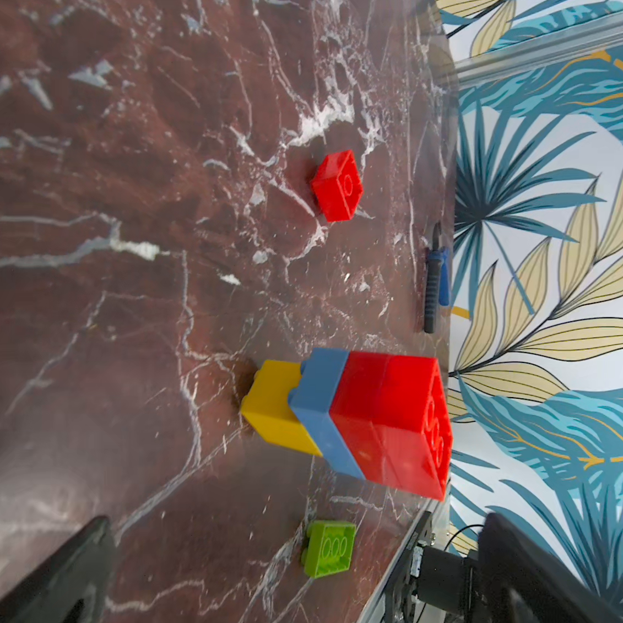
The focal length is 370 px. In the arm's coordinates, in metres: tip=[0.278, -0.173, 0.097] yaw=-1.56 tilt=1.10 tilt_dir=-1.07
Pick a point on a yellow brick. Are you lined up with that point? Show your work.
Yellow brick: pixel (266, 411)
Where the gripper would land if it went straight down: (104, 462)
Offset right in the image ≈ 0.071 m
Offset up in the image ≈ 0.003 m
Image right, in the arm's axes = (cos(yaw), sin(yaw)) = (cos(-1.56), sin(-1.56)) = (0.011, -1.000)
Image up, in the arm's axes = (-sin(yaw), cos(yaw)) = (1.000, 0.011)
Move = offset right * image right + offset up * image up = 0.071 * (0.011, -1.000) + 0.003 * (1.000, 0.011) = (0.004, -0.071) m
New position = tip + move = (0.278, -0.173) + (0.004, -0.071) = (0.282, -0.244) m
Distance to move = sqrt(0.004^2 + (-0.071)^2) = 0.071 m
Lined up (within 0.02 m)? 0.071 >= 0.02, so no
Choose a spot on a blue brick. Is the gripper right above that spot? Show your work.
Blue brick: pixel (324, 366)
Where the gripper would land if it went straight down: (104, 462)
Offset right in the image ≈ 0.072 m
Offset up in the image ≈ 0.027 m
Image right, in the arm's axes = (cos(yaw), sin(yaw)) = (cos(-1.56), sin(-1.56)) = (0.011, -1.000)
Image up, in the arm's axes = (-sin(yaw), cos(yaw)) = (1.000, 0.011)
Move = offset right * image right + offset up * image up = 0.072 * (0.011, -1.000) + 0.027 * (1.000, 0.011) = (0.028, -0.072) m
New position = tip + move = (0.278, -0.173) + (0.028, -0.072) = (0.306, -0.245) m
Distance to move = sqrt(0.028^2 + (-0.072)^2) = 0.077 m
Lined up (within 0.02 m)? 0.077 >= 0.02, so no
